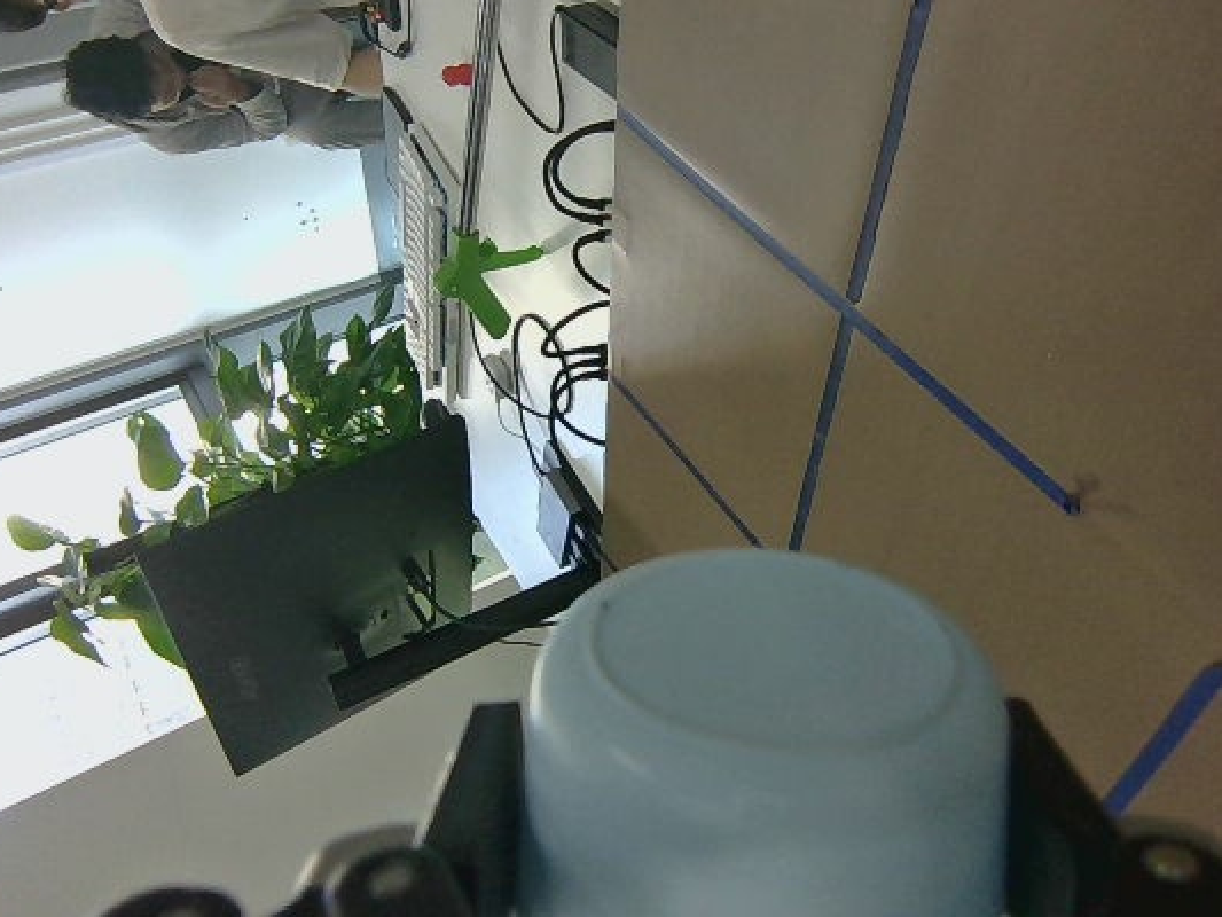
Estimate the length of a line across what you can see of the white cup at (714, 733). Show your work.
Physical size ≈ 5.5 cm
Endpoints: (526, 733), (1007, 733)
Size in the image = 1007 − 526 = 481 px
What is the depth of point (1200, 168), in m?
0.371
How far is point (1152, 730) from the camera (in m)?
0.485
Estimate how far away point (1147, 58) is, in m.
0.374
